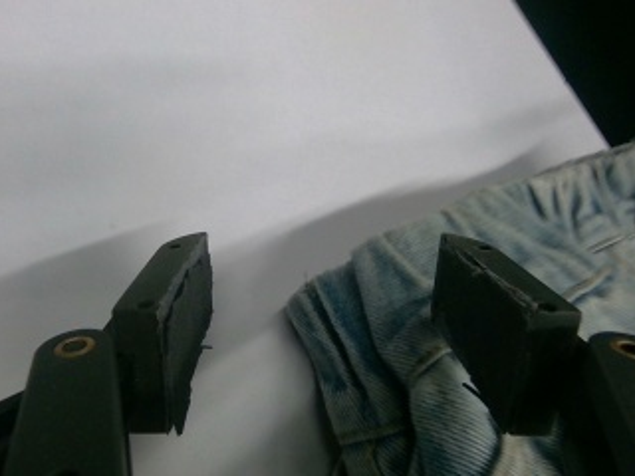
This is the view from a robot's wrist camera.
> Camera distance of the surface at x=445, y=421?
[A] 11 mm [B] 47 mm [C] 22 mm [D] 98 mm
[D] 98 mm
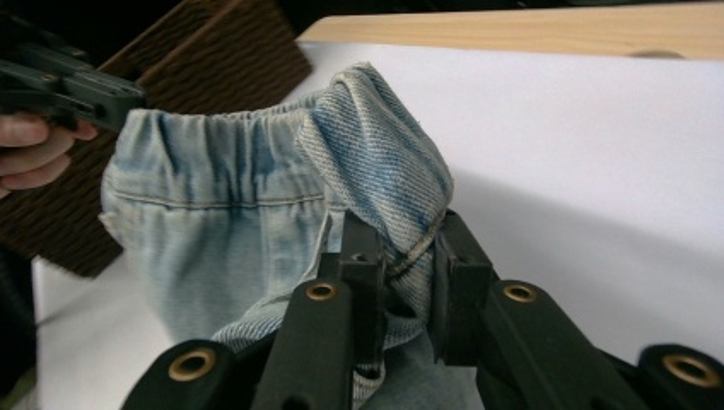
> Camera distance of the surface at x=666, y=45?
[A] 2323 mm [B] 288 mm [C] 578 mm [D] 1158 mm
[B] 288 mm
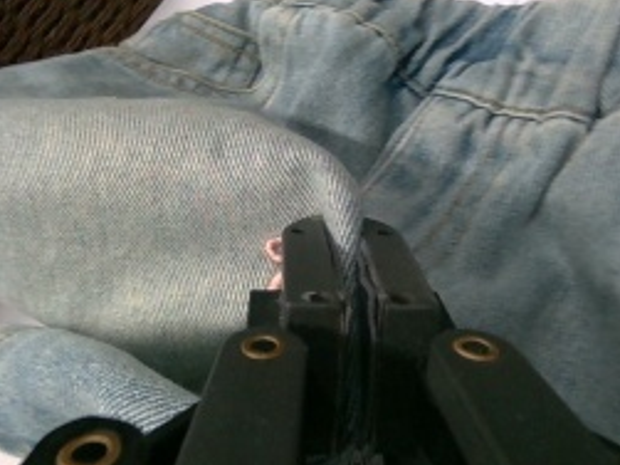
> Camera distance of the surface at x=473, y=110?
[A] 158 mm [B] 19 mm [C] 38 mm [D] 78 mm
[A] 158 mm
